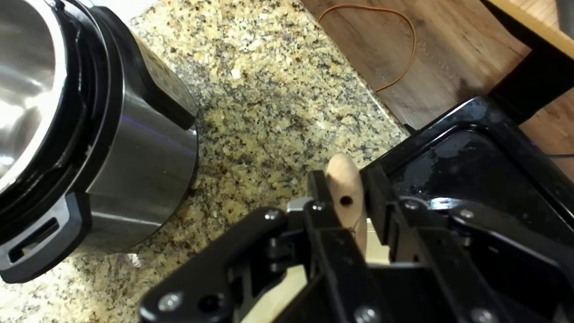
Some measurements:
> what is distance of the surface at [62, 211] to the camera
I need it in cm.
22.6 cm
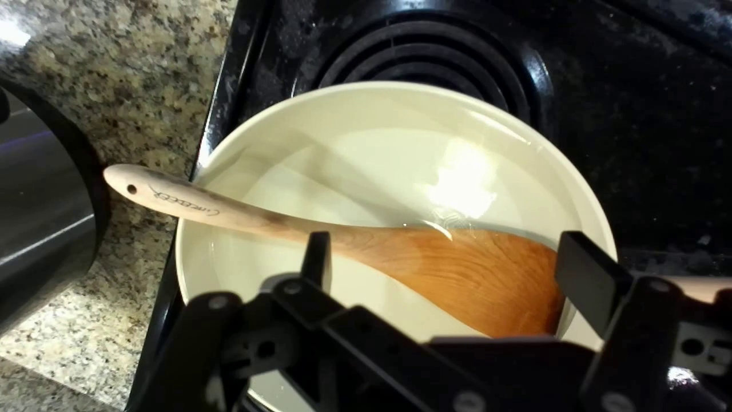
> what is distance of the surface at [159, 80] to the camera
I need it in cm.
36.4 cm
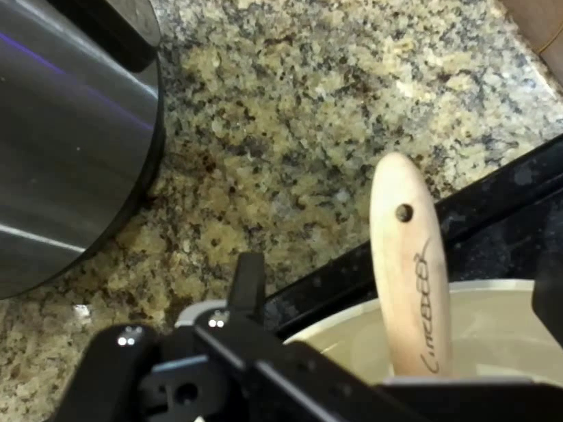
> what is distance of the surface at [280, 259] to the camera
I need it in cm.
31.2 cm
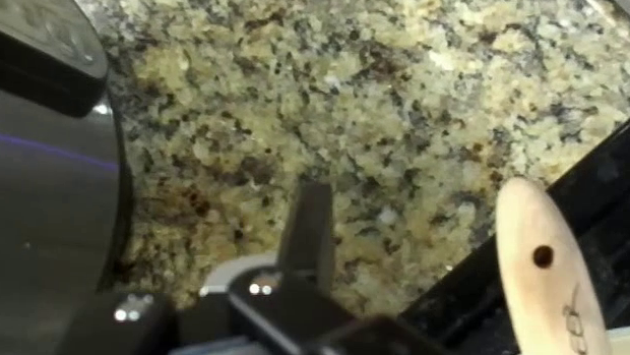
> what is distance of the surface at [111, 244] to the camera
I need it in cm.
33.8 cm
